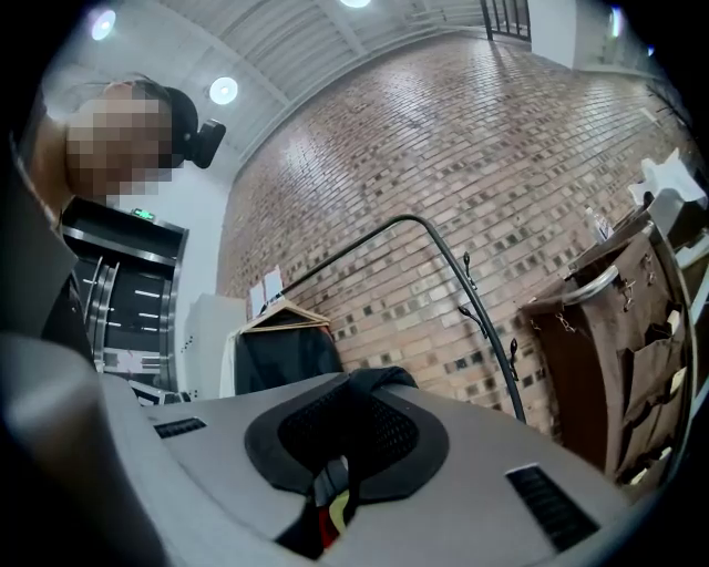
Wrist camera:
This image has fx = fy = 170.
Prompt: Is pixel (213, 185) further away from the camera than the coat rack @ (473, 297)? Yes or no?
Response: yes

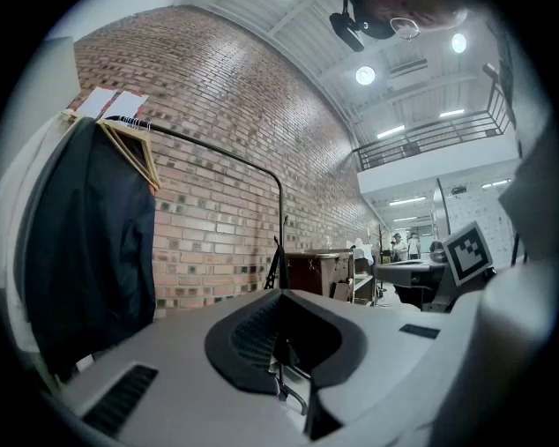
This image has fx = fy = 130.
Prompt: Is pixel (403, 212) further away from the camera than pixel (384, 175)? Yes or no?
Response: yes

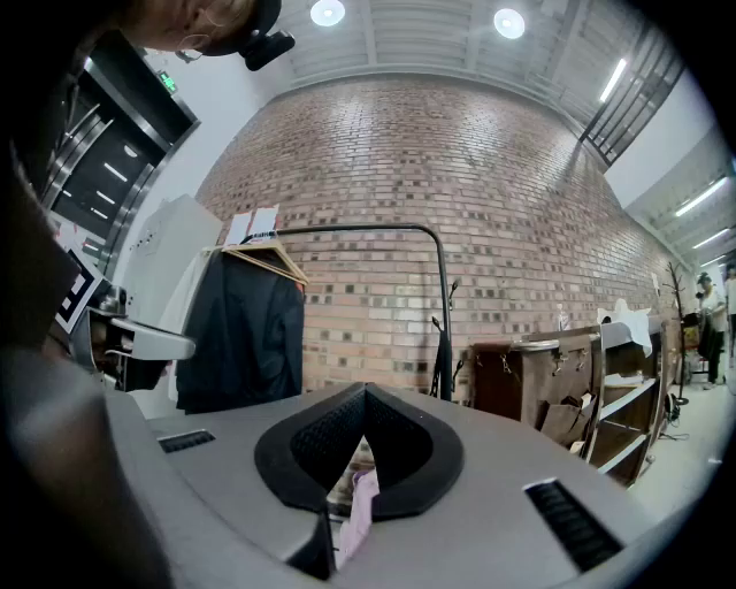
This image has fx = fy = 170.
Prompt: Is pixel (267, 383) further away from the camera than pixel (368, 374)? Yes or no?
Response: no

